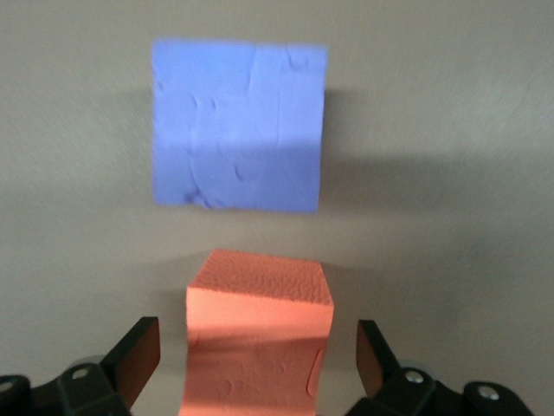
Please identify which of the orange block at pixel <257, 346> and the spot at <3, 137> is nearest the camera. I'd say the orange block at pixel <257, 346>.
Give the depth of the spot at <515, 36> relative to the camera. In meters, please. It's roughly 0.170 meters from the lens.
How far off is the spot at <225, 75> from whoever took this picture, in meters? Roughly 0.118 meters.
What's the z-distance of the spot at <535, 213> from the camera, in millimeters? Roughly 184 millimeters.
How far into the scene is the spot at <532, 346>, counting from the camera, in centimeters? 19.5 centimeters.
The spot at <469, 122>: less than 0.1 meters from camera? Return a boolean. False
